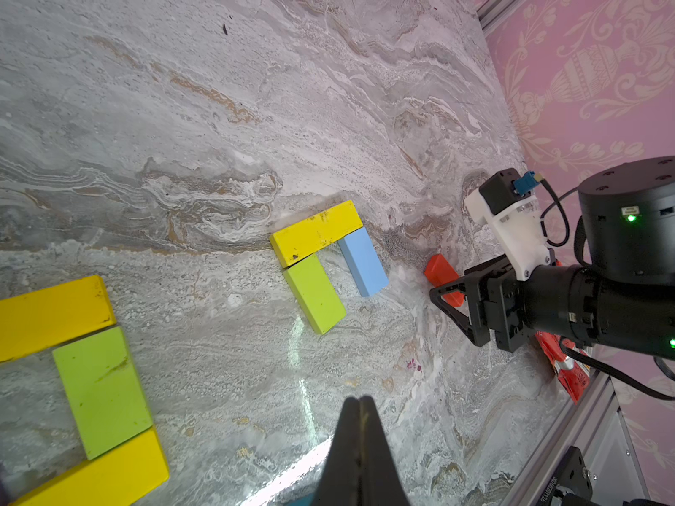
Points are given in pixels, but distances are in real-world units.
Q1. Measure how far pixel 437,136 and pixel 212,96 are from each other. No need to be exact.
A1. Approximately 12 in.

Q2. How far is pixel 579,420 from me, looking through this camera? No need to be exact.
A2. Its depth is about 18 in.

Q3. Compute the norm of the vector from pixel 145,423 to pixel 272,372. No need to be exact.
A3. Roughly 3 in in a straight line.

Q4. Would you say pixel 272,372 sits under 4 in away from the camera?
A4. no

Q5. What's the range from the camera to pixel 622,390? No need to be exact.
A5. Looks like 21 in.

